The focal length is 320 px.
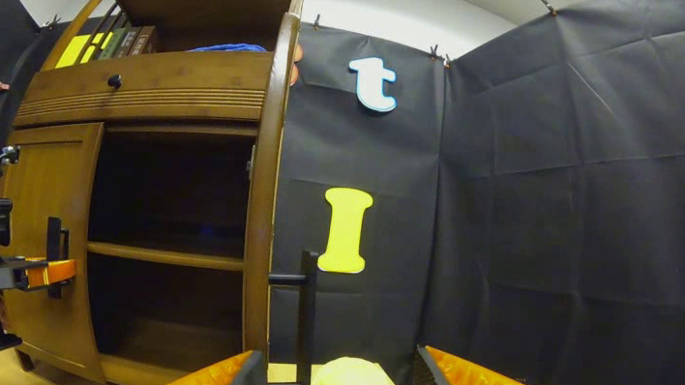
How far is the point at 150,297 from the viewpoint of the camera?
716 mm

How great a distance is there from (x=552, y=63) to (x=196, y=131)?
0.971m

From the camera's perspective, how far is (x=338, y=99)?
1143 millimetres

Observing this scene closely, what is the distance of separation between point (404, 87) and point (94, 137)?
112.9cm

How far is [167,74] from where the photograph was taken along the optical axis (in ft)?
1.432

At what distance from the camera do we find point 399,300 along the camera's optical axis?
1.090 meters

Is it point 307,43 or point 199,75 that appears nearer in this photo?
point 199,75

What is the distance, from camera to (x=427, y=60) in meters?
1.273

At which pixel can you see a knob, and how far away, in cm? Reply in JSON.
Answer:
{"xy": [113, 81], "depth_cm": 39.7}

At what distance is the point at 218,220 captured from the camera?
2.541 ft

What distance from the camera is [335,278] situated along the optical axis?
3.453 ft

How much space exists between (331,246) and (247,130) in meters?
0.697

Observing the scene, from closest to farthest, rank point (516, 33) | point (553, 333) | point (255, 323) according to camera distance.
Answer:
point (255, 323) → point (553, 333) → point (516, 33)

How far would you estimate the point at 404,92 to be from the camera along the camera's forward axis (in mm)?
1205

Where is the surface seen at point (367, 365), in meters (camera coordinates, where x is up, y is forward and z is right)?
(-0.450, 0.609, 0.059)

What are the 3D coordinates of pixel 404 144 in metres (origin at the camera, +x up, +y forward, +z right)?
(0.211, 1.165, 0.240)

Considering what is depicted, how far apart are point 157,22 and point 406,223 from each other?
1224 mm

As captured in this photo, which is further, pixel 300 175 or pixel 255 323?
pixel 300 175
